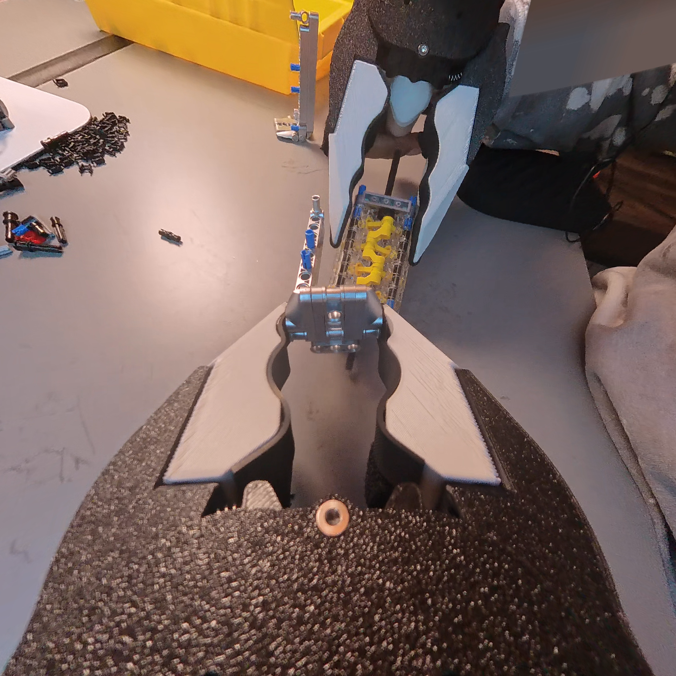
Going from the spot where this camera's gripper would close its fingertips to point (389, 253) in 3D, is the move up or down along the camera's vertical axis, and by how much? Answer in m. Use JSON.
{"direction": "up", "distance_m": 0.042}

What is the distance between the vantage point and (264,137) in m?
0.308

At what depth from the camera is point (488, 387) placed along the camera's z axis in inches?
7.81

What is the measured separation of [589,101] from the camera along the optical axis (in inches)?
9.92

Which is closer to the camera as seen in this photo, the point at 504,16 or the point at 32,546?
the point at 32,546

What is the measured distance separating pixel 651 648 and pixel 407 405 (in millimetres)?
198

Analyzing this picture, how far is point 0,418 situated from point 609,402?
1.215 feet

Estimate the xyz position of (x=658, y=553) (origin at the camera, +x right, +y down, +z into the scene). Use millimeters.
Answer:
(182, 123, 161)

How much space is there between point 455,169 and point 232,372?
17.7 centimetres

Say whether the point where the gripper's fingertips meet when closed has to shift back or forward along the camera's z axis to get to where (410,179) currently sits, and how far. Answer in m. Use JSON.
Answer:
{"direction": "forward", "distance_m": 0.159}

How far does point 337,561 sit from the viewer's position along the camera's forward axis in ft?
0.153

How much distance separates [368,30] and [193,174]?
180 millimetres

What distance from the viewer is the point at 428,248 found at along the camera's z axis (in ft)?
0.856

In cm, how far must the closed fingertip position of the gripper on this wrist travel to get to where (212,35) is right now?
40.5

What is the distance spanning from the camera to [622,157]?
2227 mm

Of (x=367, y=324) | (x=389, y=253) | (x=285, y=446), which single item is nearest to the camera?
(x=285, y=446)

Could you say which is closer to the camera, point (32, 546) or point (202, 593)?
point (202, 593)

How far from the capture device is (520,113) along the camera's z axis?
260 mm

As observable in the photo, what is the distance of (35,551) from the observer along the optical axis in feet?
0.403

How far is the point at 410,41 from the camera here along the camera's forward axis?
0.522ft

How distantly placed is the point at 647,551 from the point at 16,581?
313 mm

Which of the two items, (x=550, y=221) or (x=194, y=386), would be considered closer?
(x=194, y=386)

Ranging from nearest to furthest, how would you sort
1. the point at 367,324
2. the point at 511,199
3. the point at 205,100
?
1. the point at 367,324
2. the point at 511,199
3. the point at 205,100

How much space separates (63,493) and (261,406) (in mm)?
132

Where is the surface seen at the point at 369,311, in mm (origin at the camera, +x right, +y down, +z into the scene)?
(12, -10, 109)

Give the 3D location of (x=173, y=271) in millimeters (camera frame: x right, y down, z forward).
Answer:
(-119, -48, 204)

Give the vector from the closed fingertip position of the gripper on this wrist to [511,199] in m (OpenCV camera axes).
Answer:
(0.178, -0.127, 0.138)
